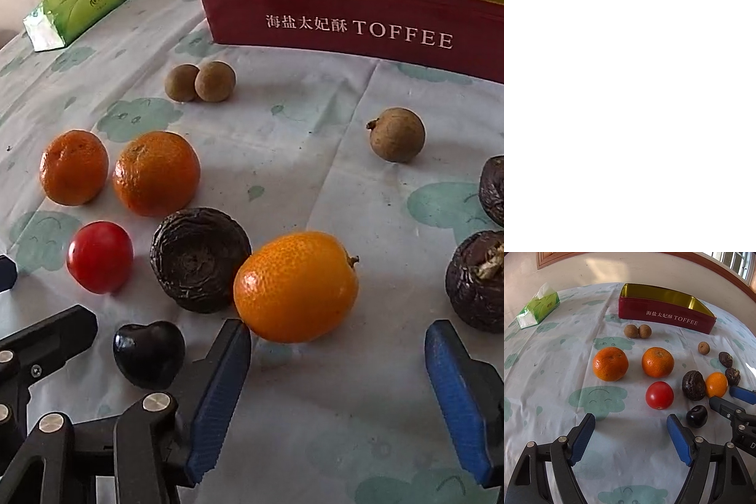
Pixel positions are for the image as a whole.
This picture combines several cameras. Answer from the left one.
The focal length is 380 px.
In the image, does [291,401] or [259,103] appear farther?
[259,103]

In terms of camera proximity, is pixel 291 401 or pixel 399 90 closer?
pixel 291 401

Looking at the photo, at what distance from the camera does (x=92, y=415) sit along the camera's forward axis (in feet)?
0.451

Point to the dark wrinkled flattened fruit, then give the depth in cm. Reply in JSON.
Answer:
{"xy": [199, 257], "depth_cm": 13.6}

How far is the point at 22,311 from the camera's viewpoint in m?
0.176

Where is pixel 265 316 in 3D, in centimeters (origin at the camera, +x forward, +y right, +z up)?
(11.7, 0.4, -2.0)

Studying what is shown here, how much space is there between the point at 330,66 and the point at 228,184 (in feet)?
0.339

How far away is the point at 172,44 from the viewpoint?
0.904 feet

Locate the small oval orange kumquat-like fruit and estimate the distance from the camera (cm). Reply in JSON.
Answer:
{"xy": [295, 287], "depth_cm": 11.2}

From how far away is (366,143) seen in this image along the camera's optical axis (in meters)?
0.169

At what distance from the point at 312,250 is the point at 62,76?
1.101 feet

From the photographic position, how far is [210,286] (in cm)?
13.4

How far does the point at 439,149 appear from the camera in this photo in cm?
15.7

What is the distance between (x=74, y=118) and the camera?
0.257m

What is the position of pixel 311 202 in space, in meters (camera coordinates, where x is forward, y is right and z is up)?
(0.160, 0.025, 0.021)

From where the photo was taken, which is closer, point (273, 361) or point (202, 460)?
point (202, 460)

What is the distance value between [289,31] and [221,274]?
176mm

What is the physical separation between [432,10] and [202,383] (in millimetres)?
207

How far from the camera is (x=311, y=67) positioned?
8.32 inches
